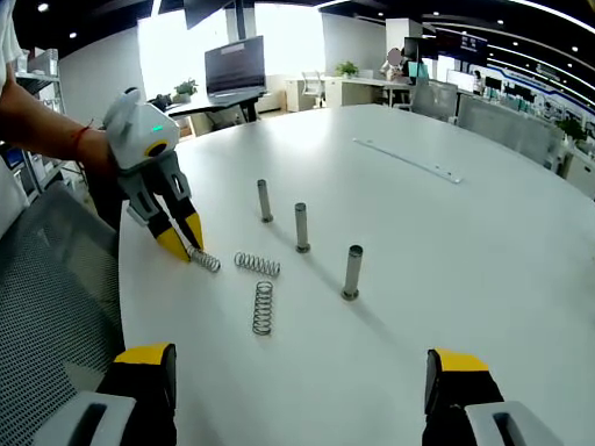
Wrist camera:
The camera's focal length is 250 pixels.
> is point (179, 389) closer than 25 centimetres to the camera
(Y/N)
Y.
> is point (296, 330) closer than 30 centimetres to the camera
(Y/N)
Y.
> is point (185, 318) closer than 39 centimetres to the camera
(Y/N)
Y.
